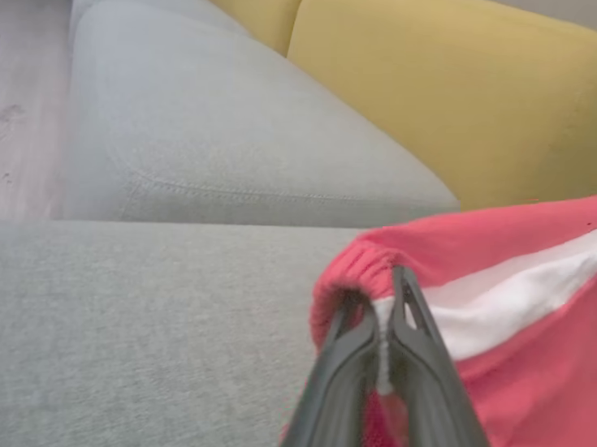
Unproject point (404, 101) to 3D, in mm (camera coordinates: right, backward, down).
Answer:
(245, -905, -283)

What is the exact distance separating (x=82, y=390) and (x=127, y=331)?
3.6cm

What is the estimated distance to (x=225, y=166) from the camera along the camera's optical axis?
0.490 meters

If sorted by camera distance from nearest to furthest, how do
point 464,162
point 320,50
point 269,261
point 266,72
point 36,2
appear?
point 269,261, point 464,162, point 266,72, point 320,50, point 36,2

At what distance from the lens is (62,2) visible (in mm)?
2773

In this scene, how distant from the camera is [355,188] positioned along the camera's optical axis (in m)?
0.556

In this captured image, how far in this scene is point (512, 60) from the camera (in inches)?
26.13

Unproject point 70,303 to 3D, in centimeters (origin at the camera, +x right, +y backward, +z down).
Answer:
(-11.2, -21.8, 4.0)

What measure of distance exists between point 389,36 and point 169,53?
0.506m

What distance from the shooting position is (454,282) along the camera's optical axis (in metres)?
0.116

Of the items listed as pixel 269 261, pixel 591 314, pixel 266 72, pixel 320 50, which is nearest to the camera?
pixel 591 314

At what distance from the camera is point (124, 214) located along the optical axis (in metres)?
0.449

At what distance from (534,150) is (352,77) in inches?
24.19

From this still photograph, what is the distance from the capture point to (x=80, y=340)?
0.649ft

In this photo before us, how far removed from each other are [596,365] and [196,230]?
274mm

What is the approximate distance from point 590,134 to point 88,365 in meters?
0.731

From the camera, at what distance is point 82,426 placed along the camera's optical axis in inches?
6.33

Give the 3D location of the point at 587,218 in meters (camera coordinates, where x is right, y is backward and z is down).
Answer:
(0.134, -0.163, -0.003)

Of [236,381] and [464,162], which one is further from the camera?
[464,162]

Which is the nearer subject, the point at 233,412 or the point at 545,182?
the point at 233,412

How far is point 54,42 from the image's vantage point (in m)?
1.978

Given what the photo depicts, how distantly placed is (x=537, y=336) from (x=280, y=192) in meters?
0.397

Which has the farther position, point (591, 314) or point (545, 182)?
point (545, 182)
